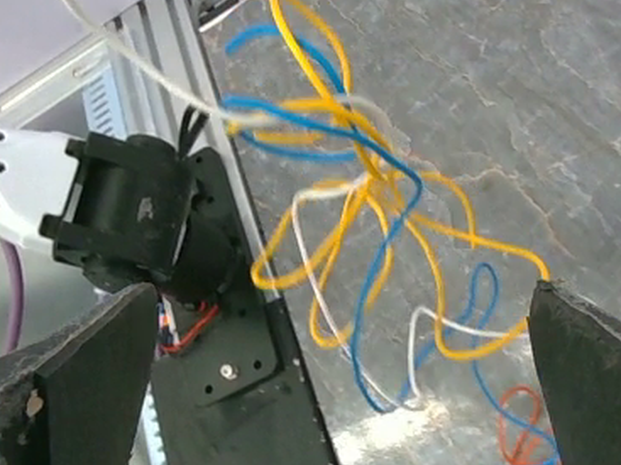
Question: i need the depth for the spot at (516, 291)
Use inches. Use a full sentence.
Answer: The spot at (516, 291) sits 16 inches from the camera.

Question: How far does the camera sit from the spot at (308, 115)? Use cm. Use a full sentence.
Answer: The depth of the spot at (308, 115) is 52 centimetres.

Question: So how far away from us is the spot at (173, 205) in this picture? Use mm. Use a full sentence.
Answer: Along the camera's viewing axis, the spot at (173, 205) is 393 millimetres out.

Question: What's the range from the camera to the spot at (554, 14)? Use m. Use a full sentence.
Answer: Seen from the camera, the spot at (554, 14) lies at a depth of 0.45 metres.

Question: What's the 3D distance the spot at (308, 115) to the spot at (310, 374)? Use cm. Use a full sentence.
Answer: The 3D distance between the spot at (308, 115) and the spot at (310, 374) comes to 20 centimetres.

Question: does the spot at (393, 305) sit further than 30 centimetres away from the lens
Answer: Yes.

